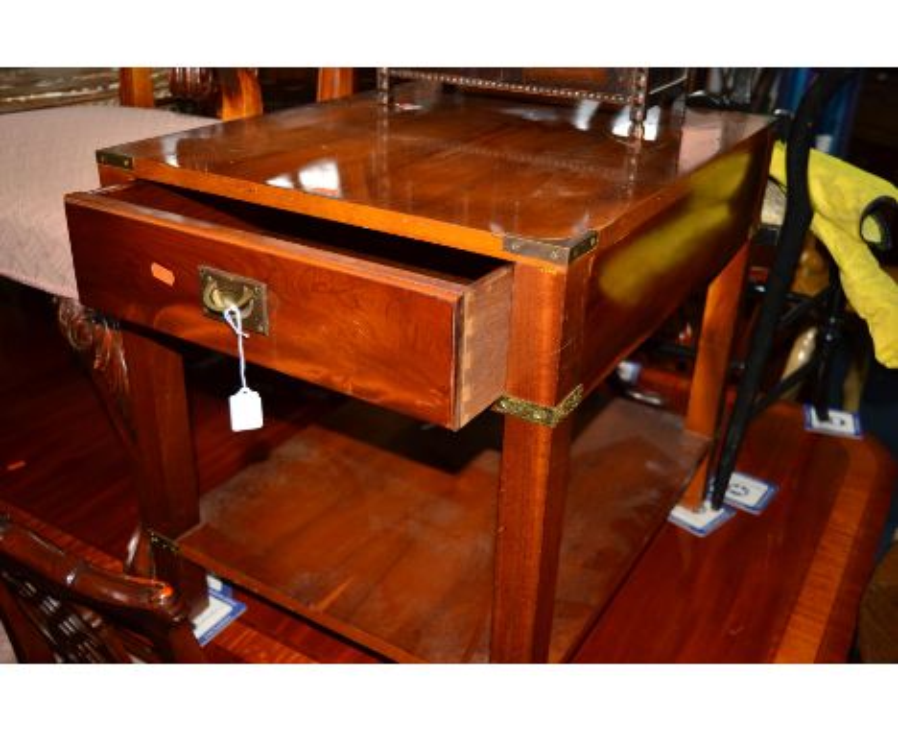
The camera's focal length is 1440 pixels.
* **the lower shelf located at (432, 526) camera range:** 175 cm
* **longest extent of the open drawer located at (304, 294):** 40 cm
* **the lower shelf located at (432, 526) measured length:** 60 cm
